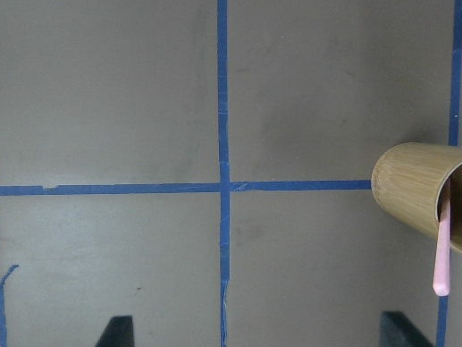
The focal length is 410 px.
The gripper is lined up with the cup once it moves 14.7 centimetres right and 4.1 centimetres up.
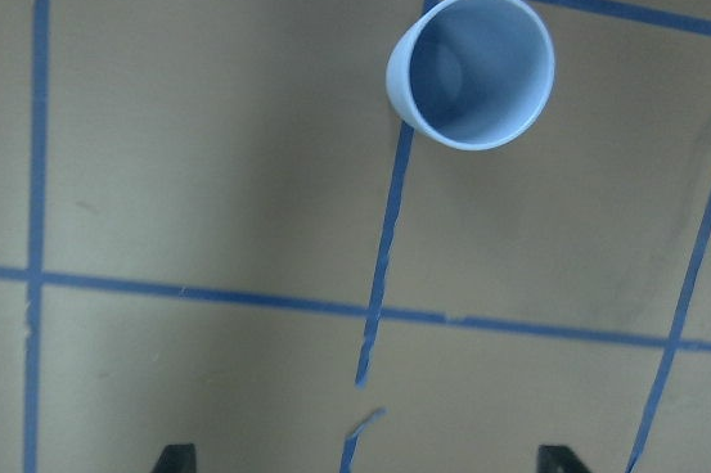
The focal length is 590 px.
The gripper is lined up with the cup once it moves 9.1 centimetres right and 15.1 centimetres up.
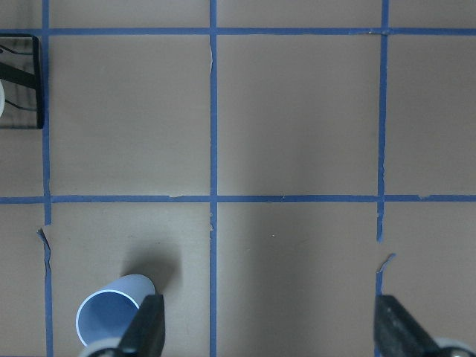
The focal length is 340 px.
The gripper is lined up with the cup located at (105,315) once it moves 19.0 centimetres left and 15.2 centimetres down.
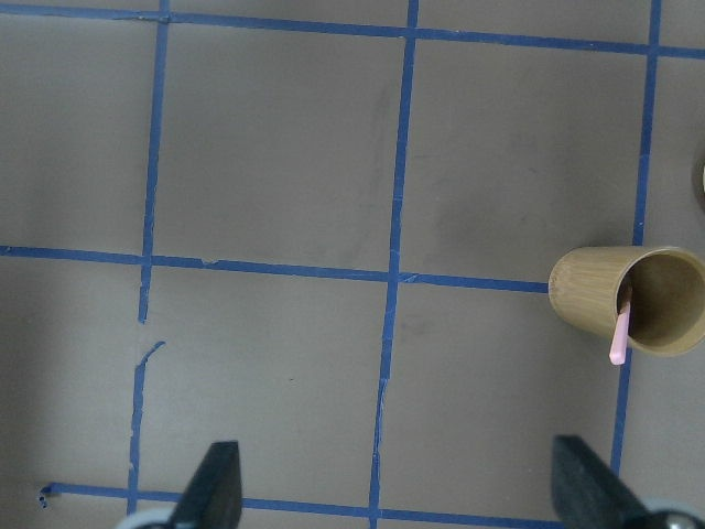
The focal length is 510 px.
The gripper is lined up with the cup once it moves 25.0 centimetres right and 2.4 centimetres up.
